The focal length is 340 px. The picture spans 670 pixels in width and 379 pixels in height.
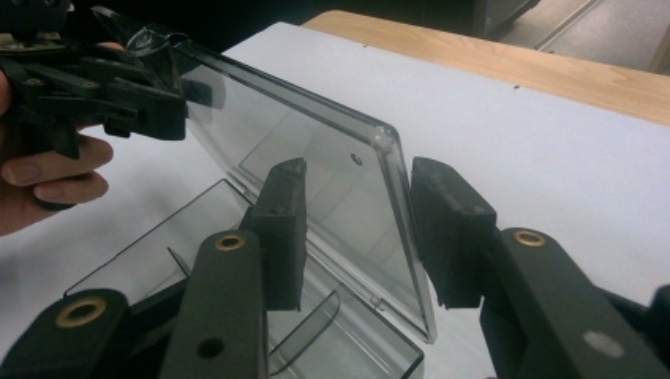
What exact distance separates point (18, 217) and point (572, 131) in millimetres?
406

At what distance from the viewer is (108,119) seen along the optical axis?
17.6cm

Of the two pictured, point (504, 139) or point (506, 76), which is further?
point (506, 76)

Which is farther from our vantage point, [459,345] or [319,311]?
[319,311]

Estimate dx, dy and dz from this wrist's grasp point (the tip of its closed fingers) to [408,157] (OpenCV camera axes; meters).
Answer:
(0.054, -0.034, 0.178)

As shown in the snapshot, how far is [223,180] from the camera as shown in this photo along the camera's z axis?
0.817 feet

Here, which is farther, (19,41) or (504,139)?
(504,139)

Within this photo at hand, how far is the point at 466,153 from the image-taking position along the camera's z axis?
0.28 metres

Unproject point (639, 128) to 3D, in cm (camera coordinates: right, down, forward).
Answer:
(23.1, -4.6, 25.8)

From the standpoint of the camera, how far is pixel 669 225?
20.6 cm

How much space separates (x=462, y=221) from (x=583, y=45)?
5.574ft

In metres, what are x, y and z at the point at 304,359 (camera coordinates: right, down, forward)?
(-0.017, 0.097, 0.196)

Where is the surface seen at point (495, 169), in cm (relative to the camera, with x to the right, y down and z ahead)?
(12.3, -1.5, 26.2)

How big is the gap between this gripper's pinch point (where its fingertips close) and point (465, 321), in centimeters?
12.5

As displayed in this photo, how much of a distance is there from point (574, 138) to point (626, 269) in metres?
0.11

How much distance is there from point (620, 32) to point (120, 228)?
1828mm

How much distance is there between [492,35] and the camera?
1.38m

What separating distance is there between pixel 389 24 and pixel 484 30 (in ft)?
3.14

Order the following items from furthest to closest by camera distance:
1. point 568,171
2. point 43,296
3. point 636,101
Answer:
1. point 636,101
2. point 43,296
3. point 568,171

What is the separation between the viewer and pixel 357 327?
202 millimetres

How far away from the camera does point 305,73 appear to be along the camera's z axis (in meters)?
0.43

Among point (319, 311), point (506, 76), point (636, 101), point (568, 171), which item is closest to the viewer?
point (319, 311)

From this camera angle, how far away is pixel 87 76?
0.21 metres

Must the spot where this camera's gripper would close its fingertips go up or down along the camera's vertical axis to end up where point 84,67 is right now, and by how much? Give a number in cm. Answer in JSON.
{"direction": "up", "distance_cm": 8.0}

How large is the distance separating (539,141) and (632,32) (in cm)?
159.3

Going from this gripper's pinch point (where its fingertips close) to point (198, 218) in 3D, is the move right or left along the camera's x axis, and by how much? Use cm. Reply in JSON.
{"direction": "left", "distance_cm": 10.8}

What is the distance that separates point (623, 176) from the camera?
0.23 m
